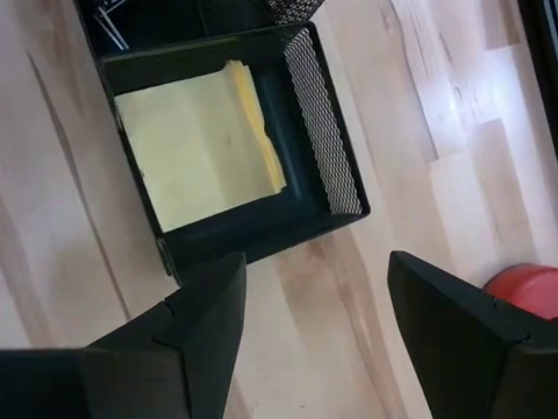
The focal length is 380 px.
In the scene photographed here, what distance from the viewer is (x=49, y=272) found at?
192mm

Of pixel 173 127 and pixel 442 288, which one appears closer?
pixel 442 288

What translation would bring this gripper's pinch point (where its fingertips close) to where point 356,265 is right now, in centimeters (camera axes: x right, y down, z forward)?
(3.8, 1.9, 14.2)

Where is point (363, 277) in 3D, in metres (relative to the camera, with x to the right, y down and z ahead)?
(0.057, 0.045, 0.252)

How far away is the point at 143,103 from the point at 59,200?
0.066m

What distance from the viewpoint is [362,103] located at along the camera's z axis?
0.255 metres

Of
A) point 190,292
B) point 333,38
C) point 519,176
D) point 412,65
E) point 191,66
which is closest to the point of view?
point 190,292

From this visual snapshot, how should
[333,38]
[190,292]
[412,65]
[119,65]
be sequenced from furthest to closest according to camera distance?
[412,65] → [333,38] → [119,65] → [190,292]

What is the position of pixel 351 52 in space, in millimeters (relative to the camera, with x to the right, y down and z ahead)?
(49, -105, 253)

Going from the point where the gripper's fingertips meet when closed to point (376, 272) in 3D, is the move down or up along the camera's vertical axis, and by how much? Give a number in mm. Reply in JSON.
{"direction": "down", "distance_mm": 25}

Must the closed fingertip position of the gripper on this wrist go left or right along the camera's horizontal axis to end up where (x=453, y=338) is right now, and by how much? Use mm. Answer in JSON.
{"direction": "right", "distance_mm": 20}

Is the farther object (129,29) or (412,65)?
(412,65)

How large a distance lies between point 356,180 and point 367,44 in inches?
4.55

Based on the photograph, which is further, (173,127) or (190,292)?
(173,127)

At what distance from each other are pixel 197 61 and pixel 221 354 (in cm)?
15.5

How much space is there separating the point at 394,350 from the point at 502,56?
0.813 ft

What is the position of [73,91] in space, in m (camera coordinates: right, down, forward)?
(-0.106, -0.061, 0.198)

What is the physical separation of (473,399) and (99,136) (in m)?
0.200

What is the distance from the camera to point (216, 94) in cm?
21.7

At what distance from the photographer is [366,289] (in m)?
0.253

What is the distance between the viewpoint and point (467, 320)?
0.221ft

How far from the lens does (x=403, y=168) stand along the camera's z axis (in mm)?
265

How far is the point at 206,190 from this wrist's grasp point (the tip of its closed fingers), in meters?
0.122

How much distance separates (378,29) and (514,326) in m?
0.247

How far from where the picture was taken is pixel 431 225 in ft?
0.894

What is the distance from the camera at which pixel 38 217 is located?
0.627ft

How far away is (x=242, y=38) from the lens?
0.592ft
